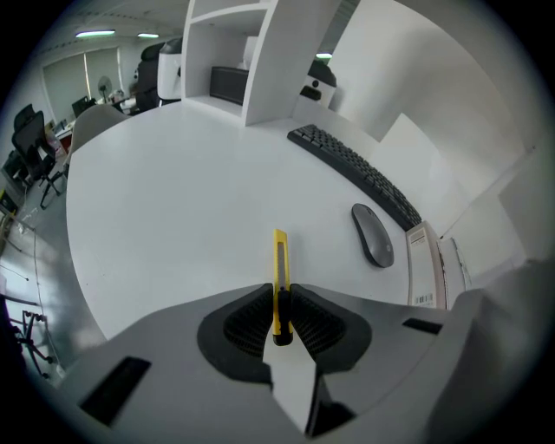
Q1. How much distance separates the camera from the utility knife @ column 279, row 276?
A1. 0.111 m from the camera.

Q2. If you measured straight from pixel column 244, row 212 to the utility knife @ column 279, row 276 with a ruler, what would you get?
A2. It comes to 0.078 m.

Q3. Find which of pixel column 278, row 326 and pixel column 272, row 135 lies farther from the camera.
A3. Pixel column 272, row 135 is more distant.

